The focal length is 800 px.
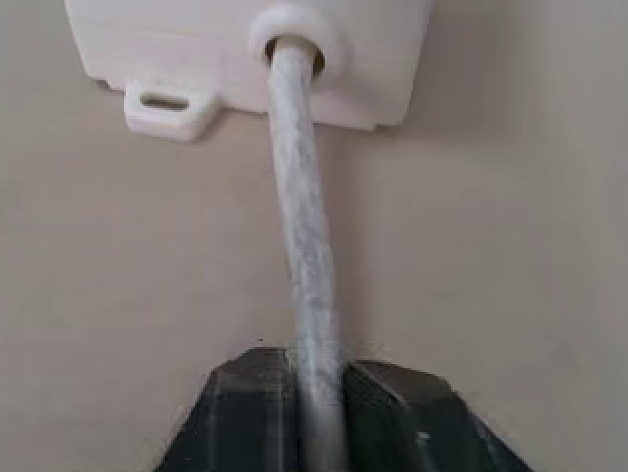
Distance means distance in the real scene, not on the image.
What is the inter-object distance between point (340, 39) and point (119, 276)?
0.05m

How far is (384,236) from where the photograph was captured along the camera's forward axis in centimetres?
13.2

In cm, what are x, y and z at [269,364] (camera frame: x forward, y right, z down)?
(8.3, -0.5, 1.4)

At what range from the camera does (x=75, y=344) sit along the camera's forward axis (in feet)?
0.38

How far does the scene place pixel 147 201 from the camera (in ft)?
0.45

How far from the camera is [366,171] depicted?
0.464 ft

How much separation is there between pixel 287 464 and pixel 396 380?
19 mm

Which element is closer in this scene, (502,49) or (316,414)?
(316,414)

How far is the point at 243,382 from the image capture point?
0.08m

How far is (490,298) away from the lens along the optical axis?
0.410 ft

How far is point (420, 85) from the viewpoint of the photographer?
0.512 feet

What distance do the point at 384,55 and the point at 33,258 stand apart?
6.7 cm

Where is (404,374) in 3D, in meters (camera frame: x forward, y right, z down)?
(0.085, 0.010, 0.015)

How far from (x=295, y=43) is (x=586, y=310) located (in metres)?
0.06

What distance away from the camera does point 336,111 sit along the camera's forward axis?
14.3 centimetres

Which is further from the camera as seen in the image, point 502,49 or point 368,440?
point 502,49

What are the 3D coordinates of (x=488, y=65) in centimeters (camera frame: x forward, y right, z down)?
(16.1, 3.4, -3.3)

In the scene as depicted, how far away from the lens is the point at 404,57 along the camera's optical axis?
13.4cm

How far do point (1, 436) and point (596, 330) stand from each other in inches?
3.53

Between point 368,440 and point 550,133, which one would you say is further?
point 550,133

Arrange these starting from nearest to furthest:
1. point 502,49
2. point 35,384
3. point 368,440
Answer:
point 368,440
point 35,384
point 502,49

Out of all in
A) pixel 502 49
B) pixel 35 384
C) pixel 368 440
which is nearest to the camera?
pixel 368 440

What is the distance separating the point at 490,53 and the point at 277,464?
4.61 inches
